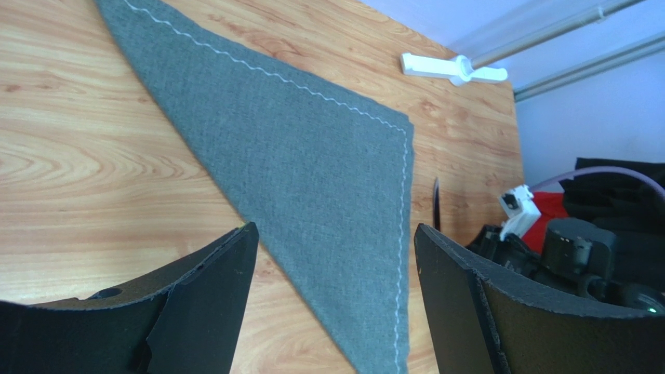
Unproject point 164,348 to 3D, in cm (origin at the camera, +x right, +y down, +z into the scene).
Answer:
(-3.7, 3.4, 7.1)

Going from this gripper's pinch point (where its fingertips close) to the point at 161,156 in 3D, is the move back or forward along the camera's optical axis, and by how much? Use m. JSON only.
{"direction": "forward", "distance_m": 0.196}

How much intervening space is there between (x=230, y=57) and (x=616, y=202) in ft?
1.997

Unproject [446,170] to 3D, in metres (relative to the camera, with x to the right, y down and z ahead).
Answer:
(0.208, -0.037, 0.641)

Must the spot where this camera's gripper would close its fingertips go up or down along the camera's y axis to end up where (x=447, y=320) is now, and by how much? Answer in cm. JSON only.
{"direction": "down", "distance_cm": 2.3}

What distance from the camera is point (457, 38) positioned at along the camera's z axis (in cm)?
67.5

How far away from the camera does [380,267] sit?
499 millimetres

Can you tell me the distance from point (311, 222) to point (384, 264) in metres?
0.141

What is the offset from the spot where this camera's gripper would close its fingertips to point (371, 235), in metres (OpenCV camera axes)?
(0.051, 0.048, 0.348)

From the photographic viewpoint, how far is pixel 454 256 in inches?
4.07

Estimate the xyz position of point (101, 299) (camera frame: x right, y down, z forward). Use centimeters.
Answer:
(-4.7, 2.2, 6.7)

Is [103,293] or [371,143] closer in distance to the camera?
[103,293]

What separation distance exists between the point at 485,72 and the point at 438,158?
267 millimetres

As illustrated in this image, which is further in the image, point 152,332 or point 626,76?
point 626,76

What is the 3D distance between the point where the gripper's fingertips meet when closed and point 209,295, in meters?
0.066

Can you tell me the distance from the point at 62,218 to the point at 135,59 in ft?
0.538

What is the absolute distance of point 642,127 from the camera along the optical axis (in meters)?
0.710

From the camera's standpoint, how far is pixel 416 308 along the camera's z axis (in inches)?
21.04

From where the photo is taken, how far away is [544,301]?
0.069 m

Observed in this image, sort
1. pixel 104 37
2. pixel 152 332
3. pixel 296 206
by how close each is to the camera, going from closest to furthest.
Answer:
pixel 152 332, pixel 104 37, pixel 296 206

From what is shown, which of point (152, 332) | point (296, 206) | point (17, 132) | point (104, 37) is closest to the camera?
point (152, 332)

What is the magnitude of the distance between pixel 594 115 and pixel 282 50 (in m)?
0.745

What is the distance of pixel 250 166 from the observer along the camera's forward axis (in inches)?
15.82

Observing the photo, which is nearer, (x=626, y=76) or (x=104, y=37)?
(x=104, y=37)

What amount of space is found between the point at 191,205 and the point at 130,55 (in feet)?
0.522

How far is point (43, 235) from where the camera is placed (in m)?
0.280

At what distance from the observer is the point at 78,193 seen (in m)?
0.299
